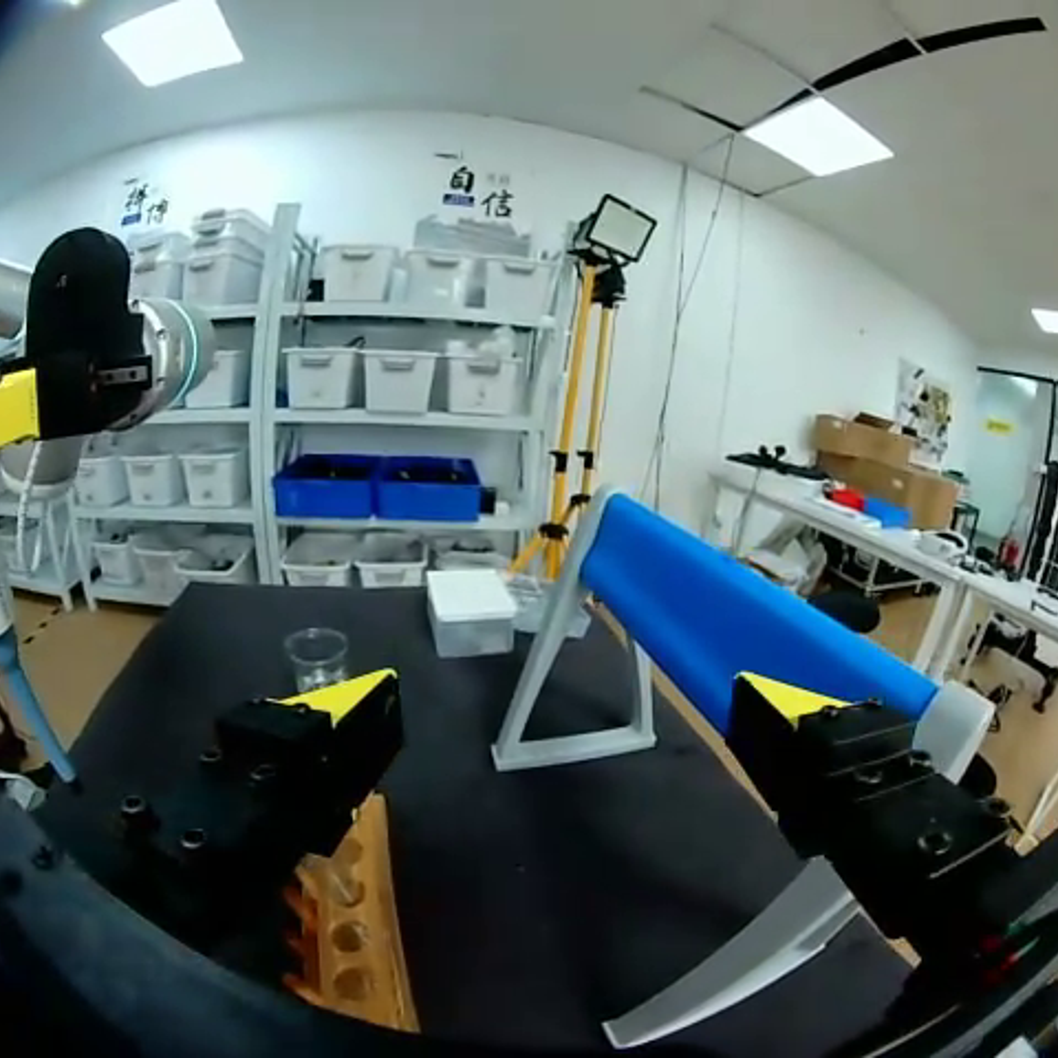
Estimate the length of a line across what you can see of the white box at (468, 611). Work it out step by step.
True span ≈ 11.1 cm
Edge pixels: (428, 615), (516, 608)
Span in the image = √((516 − 428)² + (615 − 608)²) = 88 px
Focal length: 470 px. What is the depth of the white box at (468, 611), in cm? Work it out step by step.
Distance = focal length × true span ÷ span in the image = 470 × 11.1 ÷ 88 = 59.3 cm
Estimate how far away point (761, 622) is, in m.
0.182
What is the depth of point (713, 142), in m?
1.852
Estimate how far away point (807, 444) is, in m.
3.052
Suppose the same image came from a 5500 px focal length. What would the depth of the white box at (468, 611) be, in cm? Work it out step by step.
Distance = focal length × true span ÷ span in the image = 5500 × 11.1 ÷ 88 = 693.8 cm
